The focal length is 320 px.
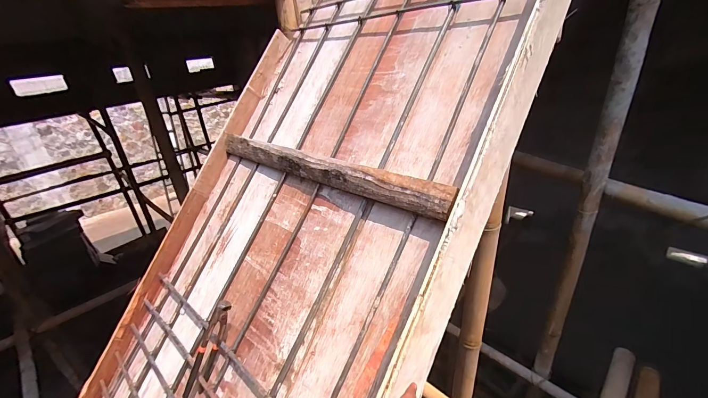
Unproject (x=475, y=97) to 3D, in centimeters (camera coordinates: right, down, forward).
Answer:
(23.6, -19.8, 61.7)

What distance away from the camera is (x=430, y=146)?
2.086 ft

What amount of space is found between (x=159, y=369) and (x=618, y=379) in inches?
73.86

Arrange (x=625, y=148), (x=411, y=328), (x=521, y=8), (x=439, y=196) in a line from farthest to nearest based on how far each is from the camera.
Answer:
(x=625, y=148) > (x=521, y=8) > (x=439, y=196) > (x=411, y=328)

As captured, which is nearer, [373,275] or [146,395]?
[373,275]

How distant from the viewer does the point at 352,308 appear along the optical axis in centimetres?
58.9

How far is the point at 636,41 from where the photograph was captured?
966mm

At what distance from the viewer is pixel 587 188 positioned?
3.997 ft

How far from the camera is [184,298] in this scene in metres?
0.888

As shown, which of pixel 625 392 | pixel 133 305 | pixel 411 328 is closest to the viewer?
pixel 411 328

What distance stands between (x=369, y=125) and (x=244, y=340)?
1.875 ft

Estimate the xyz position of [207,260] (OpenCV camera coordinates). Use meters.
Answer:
(-0.419, 0.178, 0.910)

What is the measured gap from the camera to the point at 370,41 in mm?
893

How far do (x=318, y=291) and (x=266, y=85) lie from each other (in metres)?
0.777

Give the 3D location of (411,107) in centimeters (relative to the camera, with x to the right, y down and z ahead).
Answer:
(12.6, -20.1, 69.8)

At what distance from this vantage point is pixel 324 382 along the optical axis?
56.5 cm

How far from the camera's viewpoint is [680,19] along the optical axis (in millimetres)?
1545

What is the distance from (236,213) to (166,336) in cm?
38.4

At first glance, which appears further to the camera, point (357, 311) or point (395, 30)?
point (395, 30)

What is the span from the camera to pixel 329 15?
1080mm

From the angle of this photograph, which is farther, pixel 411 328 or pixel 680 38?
pixel 680 38

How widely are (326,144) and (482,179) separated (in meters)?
0.436

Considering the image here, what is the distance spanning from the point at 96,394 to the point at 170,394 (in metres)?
0.396
